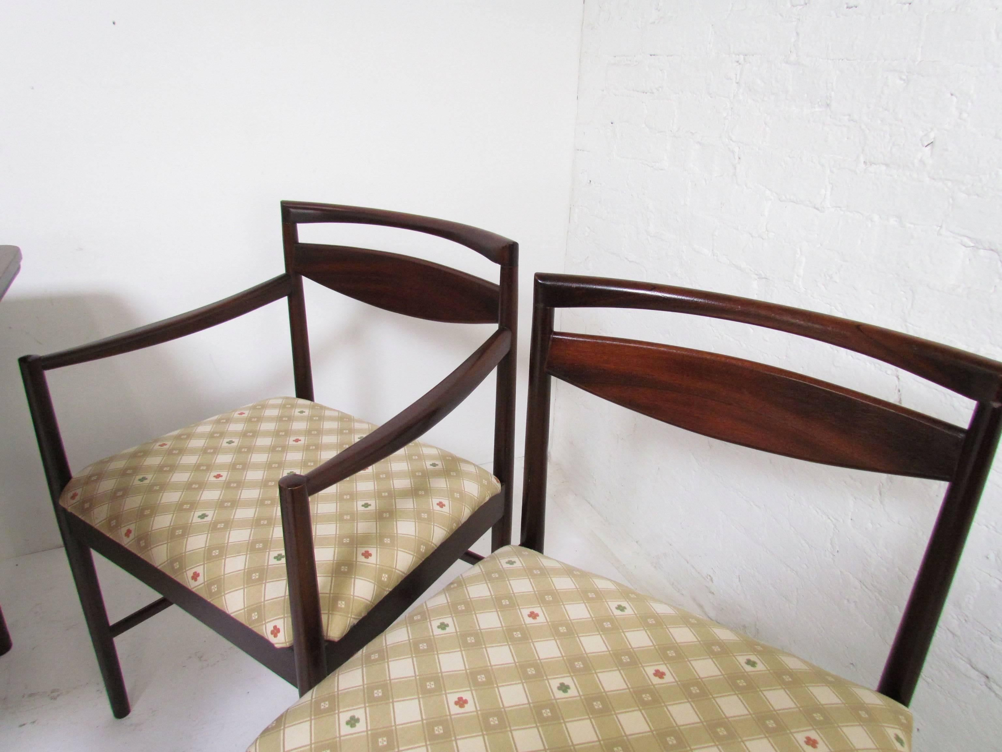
The actual distance between the chair back post at (x=506, y=399) and the upholstered seat cushion at (x=239, y=511) is close to 0.38 m.
In camera coordinates, the chair armrest at (x=171, y=326) has a depth of 1.26 m.
